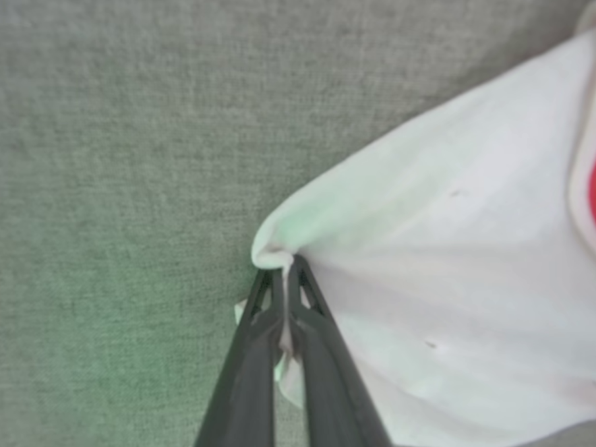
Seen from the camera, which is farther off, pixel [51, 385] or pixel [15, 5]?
pixel [51, 385]

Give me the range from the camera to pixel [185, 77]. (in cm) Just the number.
7.2

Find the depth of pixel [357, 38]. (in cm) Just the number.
7.5

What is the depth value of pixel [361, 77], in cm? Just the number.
7.7

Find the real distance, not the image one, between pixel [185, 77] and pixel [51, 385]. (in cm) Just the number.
9.6

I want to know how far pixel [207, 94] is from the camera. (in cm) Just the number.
7.4

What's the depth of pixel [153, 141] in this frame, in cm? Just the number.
7.5

